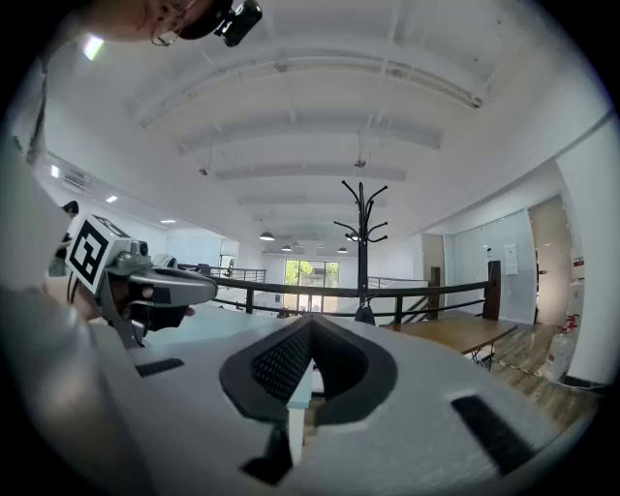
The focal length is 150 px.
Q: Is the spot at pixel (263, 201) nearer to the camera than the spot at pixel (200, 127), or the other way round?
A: That's the spot at pixel (200, 127).
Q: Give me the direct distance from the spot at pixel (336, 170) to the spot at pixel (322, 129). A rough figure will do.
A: approx 4 feet
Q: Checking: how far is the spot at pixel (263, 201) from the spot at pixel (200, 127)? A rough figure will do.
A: The distance is about 10 feet.
